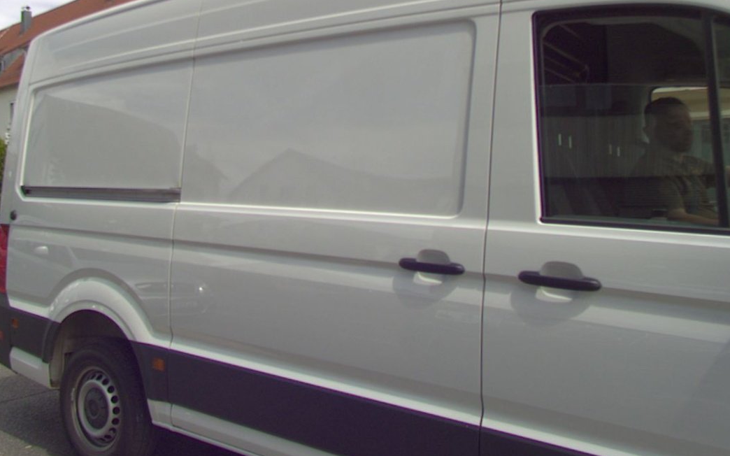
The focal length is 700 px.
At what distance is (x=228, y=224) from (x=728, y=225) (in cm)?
188

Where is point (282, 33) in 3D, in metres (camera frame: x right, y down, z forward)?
(-0.37, -0.83, 3.00)

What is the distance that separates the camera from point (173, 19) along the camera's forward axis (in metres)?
3.40

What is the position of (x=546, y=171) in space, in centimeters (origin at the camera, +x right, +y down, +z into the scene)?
(57, -18, 232)

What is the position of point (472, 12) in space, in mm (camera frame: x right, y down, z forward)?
(387, -765, 2566)

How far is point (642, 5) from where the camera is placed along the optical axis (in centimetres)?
238

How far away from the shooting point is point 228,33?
3.20 metres

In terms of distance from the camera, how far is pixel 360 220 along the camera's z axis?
2696 millimetres

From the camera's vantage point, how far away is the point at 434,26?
2.64m

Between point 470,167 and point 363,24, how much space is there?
0.75 meters

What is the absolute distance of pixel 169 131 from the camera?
336 cm

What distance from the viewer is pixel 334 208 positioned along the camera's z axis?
9.19ft

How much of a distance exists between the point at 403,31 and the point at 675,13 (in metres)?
0.93

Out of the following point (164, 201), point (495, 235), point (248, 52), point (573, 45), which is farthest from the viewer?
point (573, 45)

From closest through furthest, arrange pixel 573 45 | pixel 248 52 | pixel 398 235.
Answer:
pixel 398 235 < pixel 248 52 < pixel 573 45

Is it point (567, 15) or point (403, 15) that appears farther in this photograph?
point (403, 15)

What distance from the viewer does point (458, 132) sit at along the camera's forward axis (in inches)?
99.7

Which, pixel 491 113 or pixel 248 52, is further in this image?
pixel 248 52

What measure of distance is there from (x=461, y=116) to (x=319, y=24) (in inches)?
31.0

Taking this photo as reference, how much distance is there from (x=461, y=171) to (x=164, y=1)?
193 centimetres

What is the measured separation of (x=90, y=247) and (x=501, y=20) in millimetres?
2376

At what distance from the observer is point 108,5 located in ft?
12.4

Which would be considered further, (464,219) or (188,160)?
(188,160)
